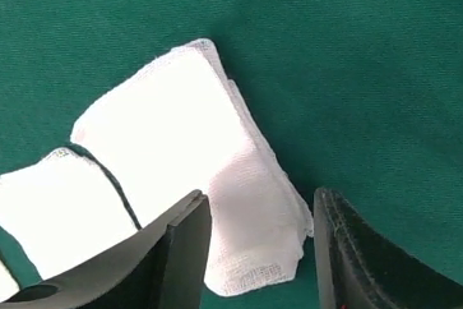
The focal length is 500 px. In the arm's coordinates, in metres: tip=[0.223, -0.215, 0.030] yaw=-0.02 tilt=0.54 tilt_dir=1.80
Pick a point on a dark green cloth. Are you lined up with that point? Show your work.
Dark green cloth: pixel (443, 10)
Going straight down, the gripper lands at: (265, 188)
Error right in the image ≈ 0.050 m
Error up in the image ≈ 0.054 m
Image right, in the arm's axes = (cos(yaw), sin(yaw)) = (cos(-0.02), sin(-0.02)) = (1.000, -0.020)
Image up, in the arm's axes = (-sin(yaw), cos(yaw)) = (0.020, 1.000)
Move = error right * image right + error up * image up = 0.050 * (1.000, -0.020) + 0.054 * (0.020, 1.000) = (0.051, 0.053) m
Target = tip + move = (0.223, -0.215) + (0.051, 0.053) = (0.274, -0.162) m
Distance to move = sqrt(0.051^2 + 0.053^2) = 0.074 m
Lined up (within 0.02 m)? 0.074 >= 0.02, so no
